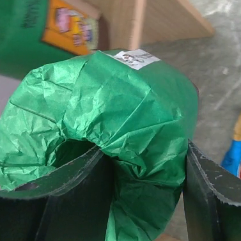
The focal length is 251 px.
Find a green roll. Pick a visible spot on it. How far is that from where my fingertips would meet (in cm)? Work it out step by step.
Where the fingertips would meet: at (149, 141), depth ≈ 14.9 cm
Green roll: at (102, 116), depth ≈ 10.8 cm
Ahead = object depth - fingertip depth = 10.8 - 14.9 = -4.1 cm
Right of the fingertips ≈ -1.8 cm
Down from the fingertips ≈ -1.5 cm
Straight-line distance = sqrt(ahead^2 + right^2 + down^2) = sqrt((-4.1)^2 + (-1.8)^2 + (-1.5)^2) = 4.7 cm
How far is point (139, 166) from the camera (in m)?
0.114
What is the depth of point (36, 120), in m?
0.125
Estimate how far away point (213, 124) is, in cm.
43.5
